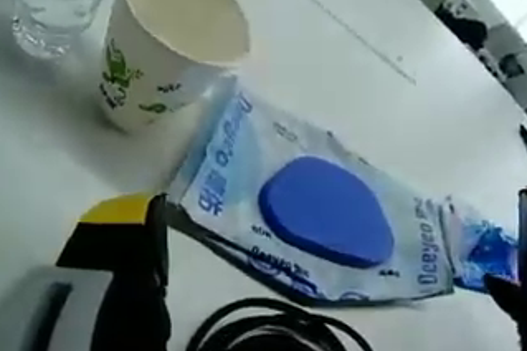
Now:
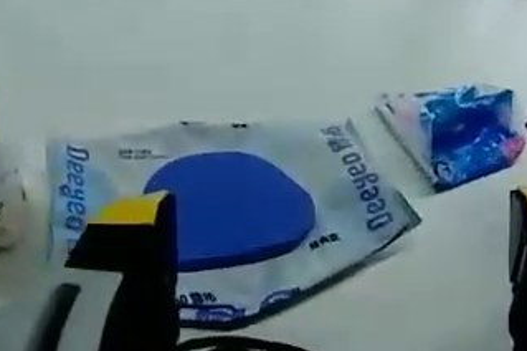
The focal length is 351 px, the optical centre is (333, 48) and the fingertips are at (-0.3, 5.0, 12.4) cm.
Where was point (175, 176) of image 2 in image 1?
[309, 170]
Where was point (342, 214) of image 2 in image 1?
[405, 262]
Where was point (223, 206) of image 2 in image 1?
[337, 211]
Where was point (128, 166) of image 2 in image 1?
[277, 139]
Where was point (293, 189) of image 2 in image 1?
[384, 226]
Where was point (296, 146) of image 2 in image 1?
[394, 198]
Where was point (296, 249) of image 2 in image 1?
[370, 269]
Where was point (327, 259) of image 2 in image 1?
[392, 287]
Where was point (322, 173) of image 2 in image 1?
[404, 227]
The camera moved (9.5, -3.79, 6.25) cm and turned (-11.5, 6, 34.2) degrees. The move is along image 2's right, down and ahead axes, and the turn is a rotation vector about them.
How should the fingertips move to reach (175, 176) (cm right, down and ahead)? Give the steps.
Same point in image 1: (309, 170)
Lens distortion: too large to triangulate
Estimated depth ~ 19.0 cm
Right of the camera ~ -9.7 cm
Down from the camera ~ 7.9 cm
From the fingertips = (right, down, depth) - fingertips = (-9.7, 7.9, 19.0) - (-0.3, 5.0, 12.4) = (-9.4, 2.9, 6.6) cm
Would the fingertips close on that exact spot? no
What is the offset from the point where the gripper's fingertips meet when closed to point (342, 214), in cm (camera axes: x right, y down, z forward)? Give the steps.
Same point in image 1: (405, 262)
Lens distortion: too large to triangulate
Estimated depth ~ 20.3 cm
Right of the camera ~ 0.6 cm
Down from the camera ~ 10.4 cm
From the fingertips = (right, down, depth) - fingertips = (0.6, 10.4, 20.3) - (-0.3, 5.0, 12.4) = (0.9, 5.4, 7.9) cm
Would the fingertips close on that exact spot? no
